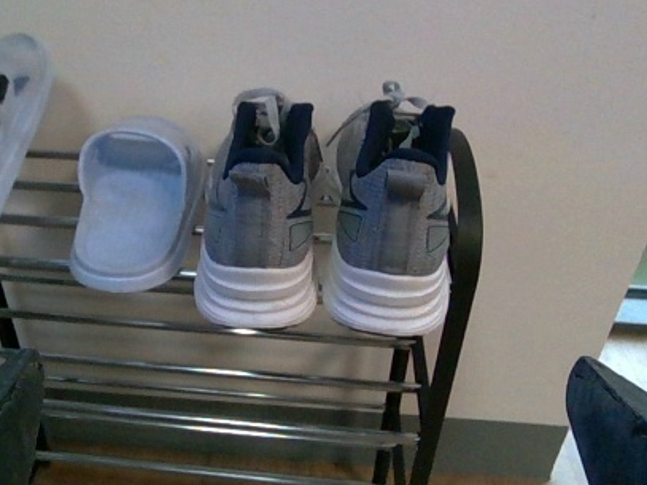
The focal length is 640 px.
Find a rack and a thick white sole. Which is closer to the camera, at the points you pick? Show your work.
Rack: pixel (312, 484), depth ≈ 73.7 cm
Thick white sole: pixel (369, 301), depth ≈ 39.4 cm
Comparison: 39.4 < 73.7
Closer: thick white sole
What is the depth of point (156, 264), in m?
0.461
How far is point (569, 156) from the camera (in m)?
0.555
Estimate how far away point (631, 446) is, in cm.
8.3
